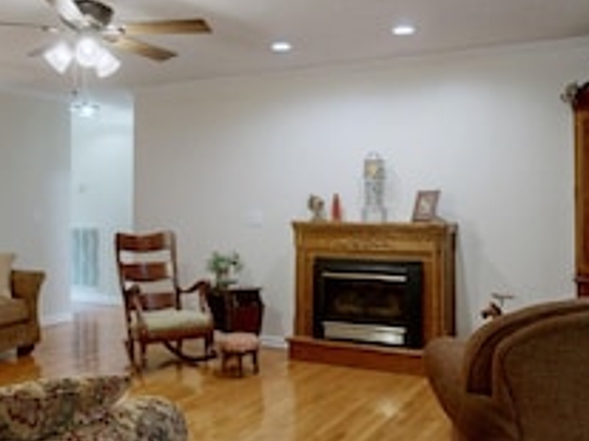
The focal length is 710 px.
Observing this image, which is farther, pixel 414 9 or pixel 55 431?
pixel 414 9

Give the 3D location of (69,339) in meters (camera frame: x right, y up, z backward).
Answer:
(-2.10, -1.09, -6.41)

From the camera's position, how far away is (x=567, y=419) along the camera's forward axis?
2228 mm

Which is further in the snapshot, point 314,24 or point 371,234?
point 371,234

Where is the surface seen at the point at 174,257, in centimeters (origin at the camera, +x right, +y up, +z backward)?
(-107, -31, -611)

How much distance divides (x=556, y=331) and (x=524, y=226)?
3.46 m

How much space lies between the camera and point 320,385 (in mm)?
5016

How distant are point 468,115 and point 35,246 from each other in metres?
4.45

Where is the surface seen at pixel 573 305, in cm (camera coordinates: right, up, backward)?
(83, -25, -223)

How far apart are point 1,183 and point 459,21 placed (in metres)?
4.56

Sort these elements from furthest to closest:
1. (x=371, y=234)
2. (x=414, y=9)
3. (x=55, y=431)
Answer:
(x=371, y=234) > (x=414, y=9) > (x=55, y=431)

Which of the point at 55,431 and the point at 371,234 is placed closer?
the point at 55,431

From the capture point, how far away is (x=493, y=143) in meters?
5.55

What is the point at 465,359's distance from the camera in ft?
7.99

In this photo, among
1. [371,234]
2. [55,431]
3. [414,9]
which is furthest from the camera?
[371,234]

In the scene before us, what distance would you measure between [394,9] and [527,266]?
2283 millimetres

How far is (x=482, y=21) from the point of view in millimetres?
4659

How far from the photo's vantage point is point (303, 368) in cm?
553

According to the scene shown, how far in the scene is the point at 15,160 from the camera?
6.89 metres

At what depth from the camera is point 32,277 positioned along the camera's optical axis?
5.78m

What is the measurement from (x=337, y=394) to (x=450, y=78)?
8.56 feet

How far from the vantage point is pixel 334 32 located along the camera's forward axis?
16.0 feet

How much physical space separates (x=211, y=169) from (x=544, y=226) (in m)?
2.91
